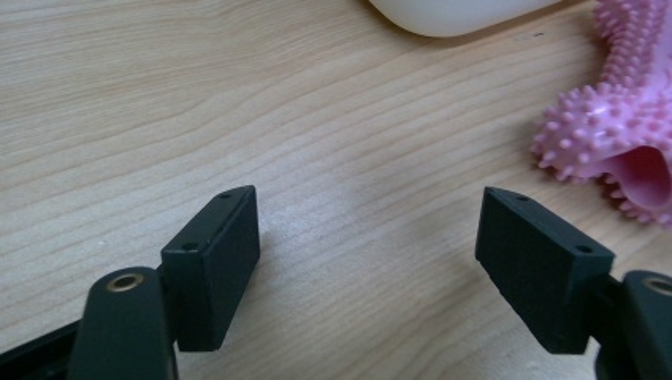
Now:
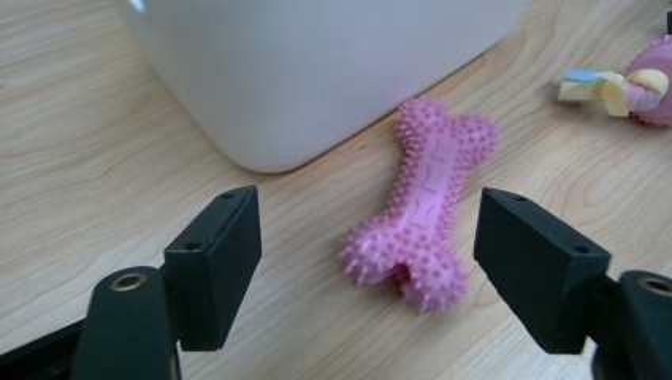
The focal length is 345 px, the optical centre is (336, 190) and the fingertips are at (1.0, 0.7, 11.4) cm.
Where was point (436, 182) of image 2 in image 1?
out of view
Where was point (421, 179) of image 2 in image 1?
[666, 47]
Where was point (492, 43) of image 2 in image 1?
out of view
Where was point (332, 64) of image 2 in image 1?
out of view
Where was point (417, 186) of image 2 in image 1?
[662, 54]
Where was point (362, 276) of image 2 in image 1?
[572, 164]
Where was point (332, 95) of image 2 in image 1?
out of view
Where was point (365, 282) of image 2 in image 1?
[572, 174]
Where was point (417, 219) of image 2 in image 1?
[669, 93]
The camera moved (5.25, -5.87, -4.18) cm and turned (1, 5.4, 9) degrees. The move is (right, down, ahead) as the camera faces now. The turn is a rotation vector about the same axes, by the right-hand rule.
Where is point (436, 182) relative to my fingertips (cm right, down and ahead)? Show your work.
Same point in image 1: out of view, so can't triangulate
Depth ≈ 17.2 cm
Right of the camera = (x - centre x) · depth / focal length = (436 - 336) · 17.2 / 345 = 5.0 cm
Down from the camera = (y - centre y) · depth / focal length = (182 - 190) · 17.2 / 345 = -0.4 cm
Offset = (right, down, depth) - fingertips = (5.0, -0.4, 17.2) - (1.0, 0.7, 11.4) = (4.0, -1.1, 5.8) cm
Between the fingers? no
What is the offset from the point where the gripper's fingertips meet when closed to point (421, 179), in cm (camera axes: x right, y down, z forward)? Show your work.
Same point in image 1: (666, 47)
Lens distortion: small
With the camera's turn undone = (666, 47) rotated by (-1, -5.4, -9) degrees = (584, 21)
Shift in x = 584 - 421 = 163 px
Pixels from centre = 584 - 336 = 248 px
Depth = (focal length · move right - pixels from centre · move ahead) / shift = (345 · 5.25 - 248 · (-4.18)) / 163 = (1811.25 - (-1036.64)) / 163 = 2847.89 / 163 = 17.5 cm
Right of the camera = (x - centre x) · depth / focal length = (421 - 336) · 17.5 / 345 = 4.3 cm
Down from the camera = (y - centre y) · depth / focal length = (179 - 190) · 17.5 / 345 = -0.6 cm
Offset = (right, down, depth) - fingertips = (4.3, -0.6, 17.5) - (1.0, 0.7, 11.4) = (3.3, -1.3, 6.1) cm
Between the fingers? no
